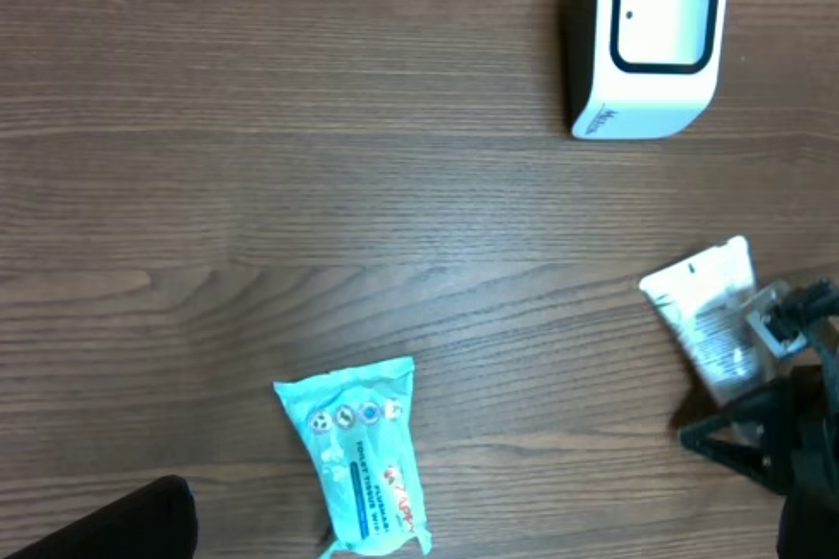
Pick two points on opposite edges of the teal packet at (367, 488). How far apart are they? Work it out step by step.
Real size ≈ 11.7 cm
Edge pixels: (343, 371), (381, 554)
Size in pixels = √((381 - 343)² + (554 - 371)²) = 187 px
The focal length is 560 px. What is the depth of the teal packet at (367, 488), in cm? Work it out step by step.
Distance = focal length × real size / size in pixels = 560 × 11.7 / 187 = 35.0 cm
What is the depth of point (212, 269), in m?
0.355
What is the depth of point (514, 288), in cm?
39.7
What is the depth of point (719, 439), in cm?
41.2
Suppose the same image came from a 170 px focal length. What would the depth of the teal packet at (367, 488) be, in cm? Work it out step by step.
Distance = focal length × real size / size in pixels = 170 × 11.7 / 187 = 10.6 cm
